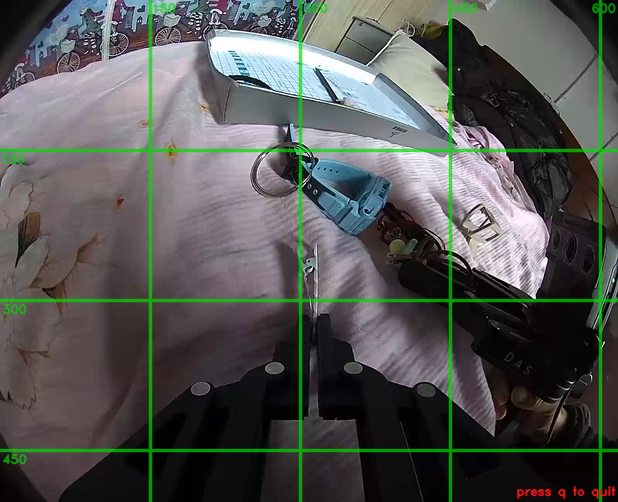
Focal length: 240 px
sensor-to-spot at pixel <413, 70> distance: 55.0 centimetres
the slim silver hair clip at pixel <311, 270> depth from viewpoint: 13.3 centimetres
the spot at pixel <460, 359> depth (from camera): 13.4 centimetres
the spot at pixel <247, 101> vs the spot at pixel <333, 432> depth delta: 5.3 centimetres
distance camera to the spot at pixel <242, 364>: 9.5 centimetres
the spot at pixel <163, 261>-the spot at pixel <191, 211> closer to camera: The spot at pixel <163, 261>
